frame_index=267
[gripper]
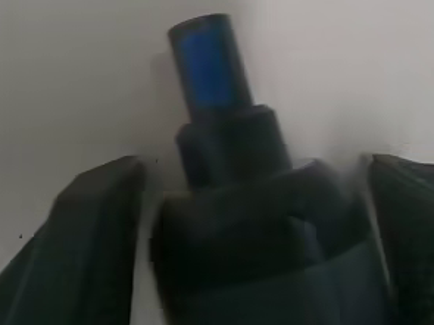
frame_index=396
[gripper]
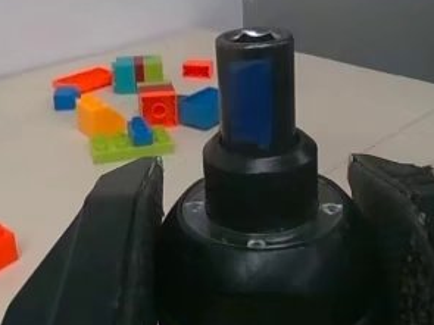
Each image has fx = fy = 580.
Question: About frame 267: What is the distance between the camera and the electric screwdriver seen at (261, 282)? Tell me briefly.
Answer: About 7.9 cm from the camera.

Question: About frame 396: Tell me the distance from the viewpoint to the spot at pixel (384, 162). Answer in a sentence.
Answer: The camera is 9.3 cm from the spot at pixel (384, 162).

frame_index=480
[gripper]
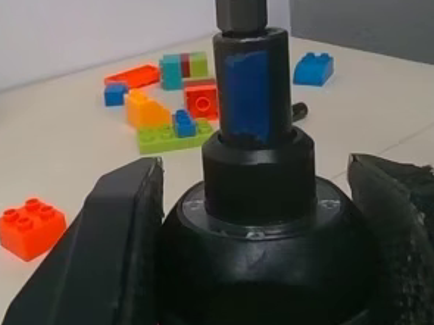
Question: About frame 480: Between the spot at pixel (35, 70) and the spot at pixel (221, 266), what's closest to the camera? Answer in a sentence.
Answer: That's the spot at pixel (221, 266).

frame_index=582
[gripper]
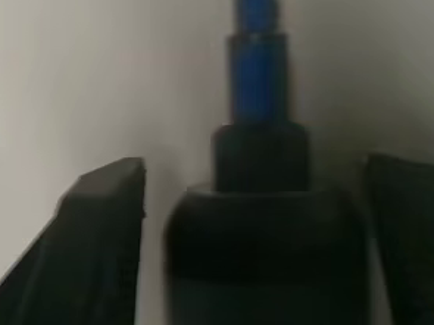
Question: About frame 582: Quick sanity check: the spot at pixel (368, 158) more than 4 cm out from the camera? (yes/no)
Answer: yes

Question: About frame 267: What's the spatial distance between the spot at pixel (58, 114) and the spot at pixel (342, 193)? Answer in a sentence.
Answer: The distance is about 5.0 cm.

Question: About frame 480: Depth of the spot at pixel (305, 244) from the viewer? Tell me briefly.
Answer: Approximately 7.9 cm.

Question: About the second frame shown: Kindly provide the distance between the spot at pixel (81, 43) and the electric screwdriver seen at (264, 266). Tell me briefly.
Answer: Just about 69.0 cm.

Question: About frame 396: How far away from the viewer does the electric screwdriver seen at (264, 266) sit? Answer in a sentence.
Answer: Its depth is about 7.7 cm.

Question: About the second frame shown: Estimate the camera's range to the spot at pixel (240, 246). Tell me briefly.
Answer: 7.9 cm from the camera.

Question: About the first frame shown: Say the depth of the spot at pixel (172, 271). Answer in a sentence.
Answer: The spot at pixel (172, 271) sits about 8.7 cm away.

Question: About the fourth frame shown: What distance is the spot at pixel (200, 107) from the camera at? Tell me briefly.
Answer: Somewhere near 10.5 cm.

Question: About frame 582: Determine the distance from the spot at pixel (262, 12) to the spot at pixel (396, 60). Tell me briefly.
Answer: ~2.3 cm

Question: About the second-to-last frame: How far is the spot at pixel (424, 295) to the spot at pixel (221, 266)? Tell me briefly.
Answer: Best guess: 2.6 cm.

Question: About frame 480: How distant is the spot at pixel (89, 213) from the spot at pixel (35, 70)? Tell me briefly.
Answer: Straight line: 64.9 cm.

